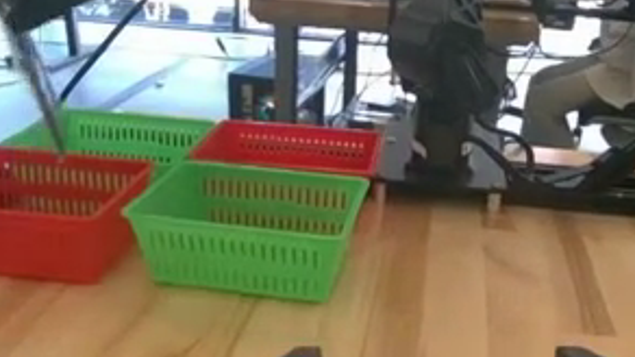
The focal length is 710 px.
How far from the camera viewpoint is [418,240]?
57.5cm

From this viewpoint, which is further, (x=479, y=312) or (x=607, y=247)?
(x=607, y=247)

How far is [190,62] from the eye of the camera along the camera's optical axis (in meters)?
4.363

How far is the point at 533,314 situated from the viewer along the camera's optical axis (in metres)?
0.470

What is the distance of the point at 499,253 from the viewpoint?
55.6 cm

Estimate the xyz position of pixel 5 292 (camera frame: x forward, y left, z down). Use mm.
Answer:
(492, 210, 78)

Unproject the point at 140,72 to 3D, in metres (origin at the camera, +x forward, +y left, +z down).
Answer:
(4.189, 0.994, -0.589)

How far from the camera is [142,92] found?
3.830 meters

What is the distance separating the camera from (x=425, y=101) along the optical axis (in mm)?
647

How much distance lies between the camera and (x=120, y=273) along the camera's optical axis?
0.520 metres

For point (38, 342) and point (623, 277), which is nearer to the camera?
point (38, 342)

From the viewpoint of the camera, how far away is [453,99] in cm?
63.2

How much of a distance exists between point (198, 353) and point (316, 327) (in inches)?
3.01

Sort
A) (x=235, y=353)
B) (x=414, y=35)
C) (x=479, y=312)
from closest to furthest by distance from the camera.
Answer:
(x=235, y=353) → (x=479, y=312) → (x=414, y=35)

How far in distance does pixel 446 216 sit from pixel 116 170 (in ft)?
0.919

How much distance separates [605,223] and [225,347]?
372 mm

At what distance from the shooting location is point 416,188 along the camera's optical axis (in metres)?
0.655

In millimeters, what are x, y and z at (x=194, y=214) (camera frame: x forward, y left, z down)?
(571, 96, 29)

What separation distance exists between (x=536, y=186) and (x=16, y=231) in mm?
433

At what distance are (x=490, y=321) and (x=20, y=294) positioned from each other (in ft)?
1.044

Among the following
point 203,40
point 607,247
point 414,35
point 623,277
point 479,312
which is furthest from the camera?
point 203,40

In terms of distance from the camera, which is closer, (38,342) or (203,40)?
(38,342)

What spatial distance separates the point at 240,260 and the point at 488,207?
26.9 centimetres
